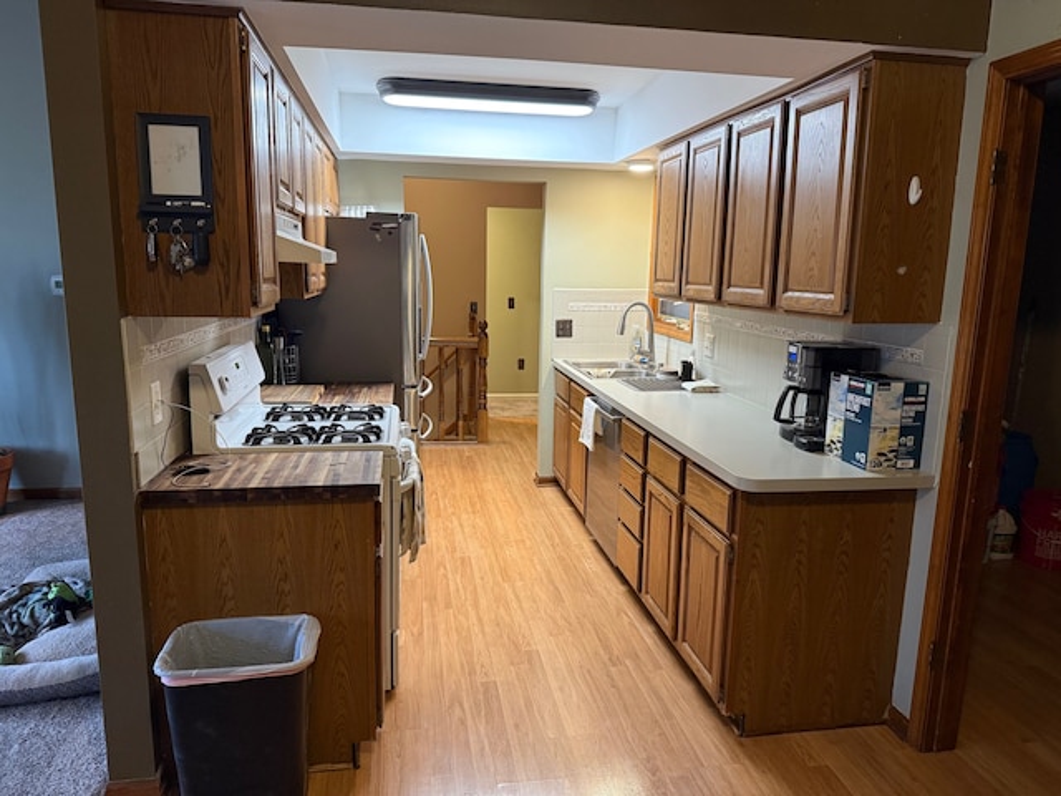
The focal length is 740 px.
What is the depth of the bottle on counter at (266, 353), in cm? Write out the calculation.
Endpoints: (262, 322), (270, 384)
Actual size ≈ 31.8 cm
Size in the image = √((270 - 262)² + (384 - 322)²) = 63 px
Distance from the camera = focal length · actual size / size in the image = 740 · 31.8 / 63 = 373.5 cm
